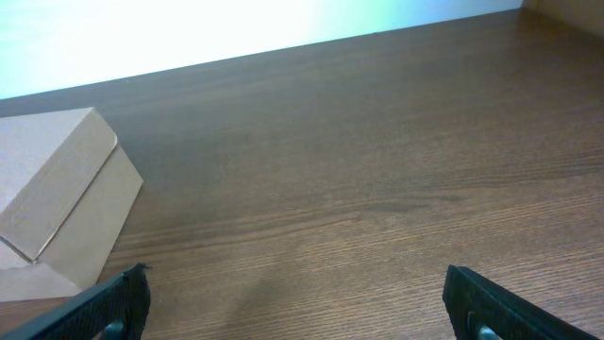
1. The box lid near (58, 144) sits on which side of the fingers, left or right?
left
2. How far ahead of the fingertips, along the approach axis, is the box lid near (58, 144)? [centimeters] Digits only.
15.0
